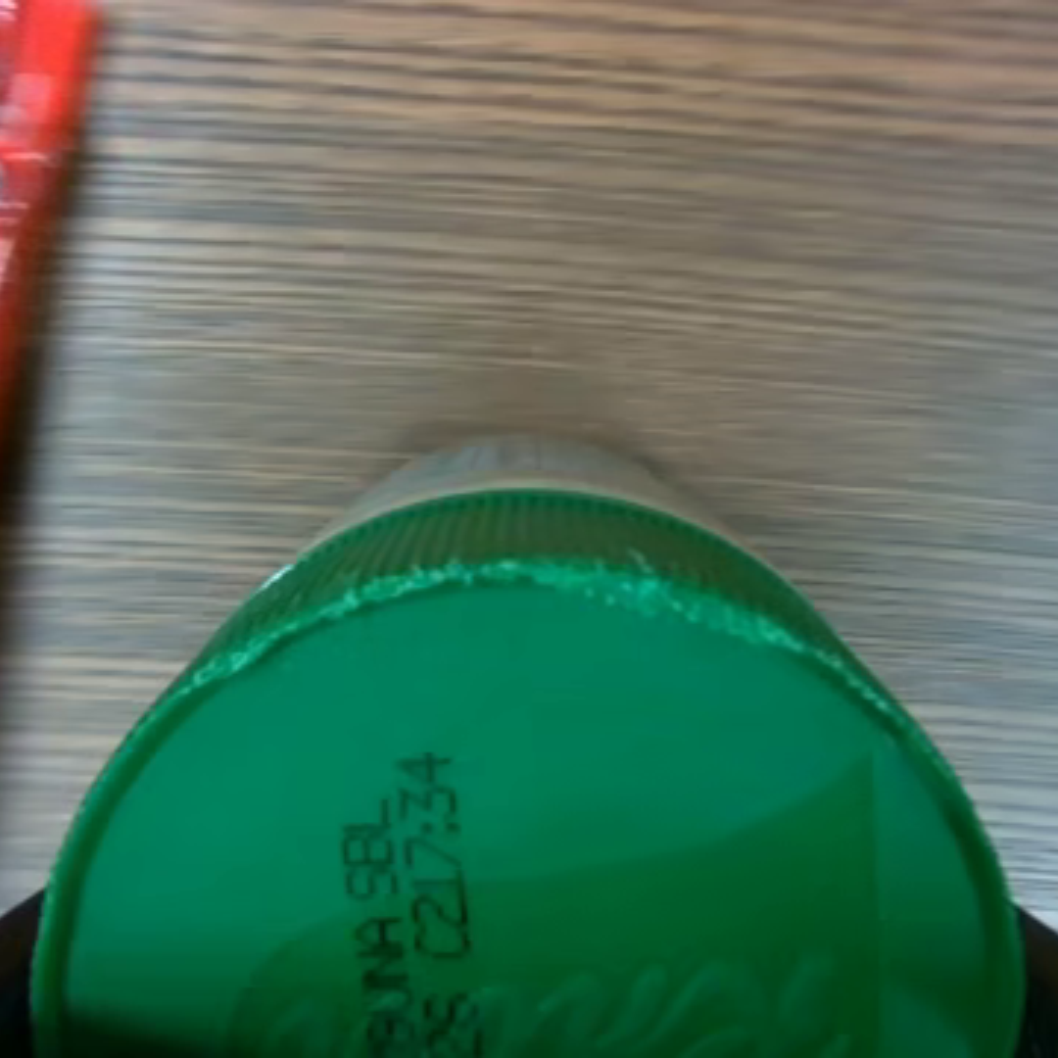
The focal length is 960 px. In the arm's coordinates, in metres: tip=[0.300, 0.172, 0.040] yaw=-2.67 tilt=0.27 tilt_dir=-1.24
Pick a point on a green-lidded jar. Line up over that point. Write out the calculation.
Green-lidded jar: at (527, 809)
Spot straight below the gripper: (509, 698)
Gap right in the image ≈ 0.000 m
Gap up in the image ≈ 0.024 m, after correcting for the viewing angle (in raw pixels, the point is below the landing spot)
Image right, in the arm's axes = (cos(yaw), sin(yaw)) = (cos(-2.67), sin(-2.67)) = (-0.891, -0.454)
Image up, in the arm's axes = (-sin(yaw), cos(yaw)) = (0.454, -0.891)
Move = gap right · image right + gap up · image up = 0.000 · (-0.891, -0.454) + 0.024 · (0.454, -0.891) = (0.011, -0.021) m
Goal = tip + move = (0.300, 0.172) + (0.011, -0.021) = (0.311, 0.151) m
Distance to move = √(0.011² + (-0.021)²) = 0.024 m
Already lined up (within 0.02 m)? 0.024 ≥ 0.02, so no
